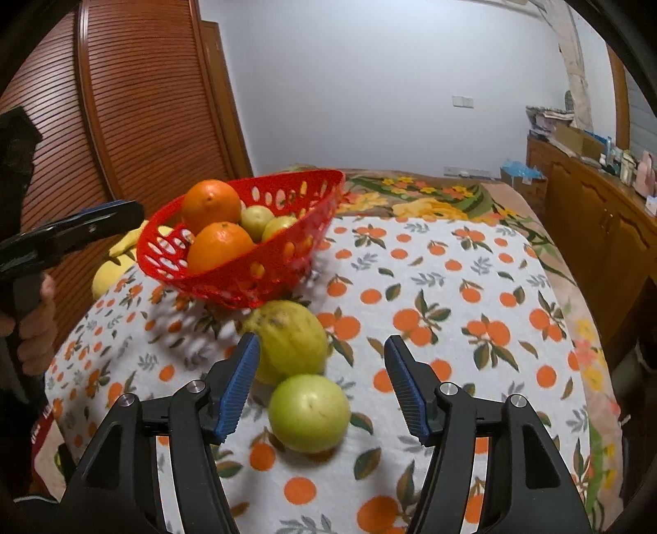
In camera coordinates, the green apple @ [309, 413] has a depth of 119 millimeters.
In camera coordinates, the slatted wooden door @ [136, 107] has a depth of 644 millimeters.
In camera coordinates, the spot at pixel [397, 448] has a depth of 130 millimeters.
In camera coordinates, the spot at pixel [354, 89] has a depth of 1609 millimeters.
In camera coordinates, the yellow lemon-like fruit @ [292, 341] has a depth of 151 millimeters.
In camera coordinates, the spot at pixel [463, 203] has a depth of 953 millimeters.
